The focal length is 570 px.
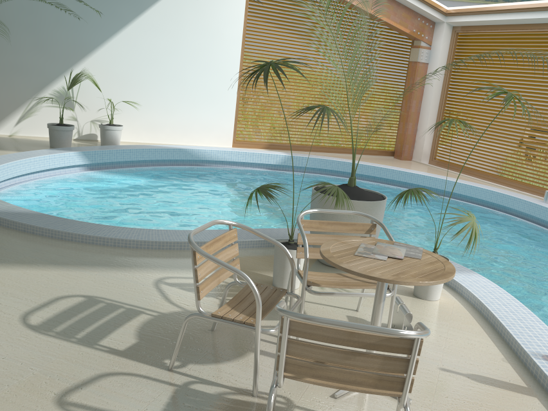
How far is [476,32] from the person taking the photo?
11697mm

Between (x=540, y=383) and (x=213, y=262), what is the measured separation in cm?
207

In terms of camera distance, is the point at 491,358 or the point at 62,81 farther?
the point at 62,81

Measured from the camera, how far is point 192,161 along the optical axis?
10.6m

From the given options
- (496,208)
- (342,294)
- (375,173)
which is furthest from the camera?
(375,173)

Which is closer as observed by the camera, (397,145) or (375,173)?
(375,173)

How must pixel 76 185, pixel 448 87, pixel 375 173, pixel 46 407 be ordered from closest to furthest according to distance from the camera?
pixel 46 407
pixel 76 185
pixel 375 173
pixel 448 87

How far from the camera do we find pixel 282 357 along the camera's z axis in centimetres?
222

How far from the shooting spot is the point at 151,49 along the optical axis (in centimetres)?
1051

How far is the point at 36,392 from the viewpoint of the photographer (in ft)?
8.83

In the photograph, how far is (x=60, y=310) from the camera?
3569mm

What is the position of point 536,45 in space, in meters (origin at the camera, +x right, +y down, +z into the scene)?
(4.89, -2.97, 10.56)

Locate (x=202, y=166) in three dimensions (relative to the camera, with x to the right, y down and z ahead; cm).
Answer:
(-133, -71, 1064)

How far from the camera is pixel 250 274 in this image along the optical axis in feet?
14.9

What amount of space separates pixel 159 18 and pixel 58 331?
828 cm

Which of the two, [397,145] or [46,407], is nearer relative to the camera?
[46,407]

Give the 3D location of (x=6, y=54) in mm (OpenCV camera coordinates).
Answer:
(-4421, -2494, 9618)

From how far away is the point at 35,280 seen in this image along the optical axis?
3990 millimetres

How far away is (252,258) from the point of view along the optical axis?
497 centimetres

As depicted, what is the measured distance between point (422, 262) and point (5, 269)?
2.93m

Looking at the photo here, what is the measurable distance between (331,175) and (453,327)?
7538 millimetres

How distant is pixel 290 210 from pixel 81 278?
14.0 feet

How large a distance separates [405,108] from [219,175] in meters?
5.14
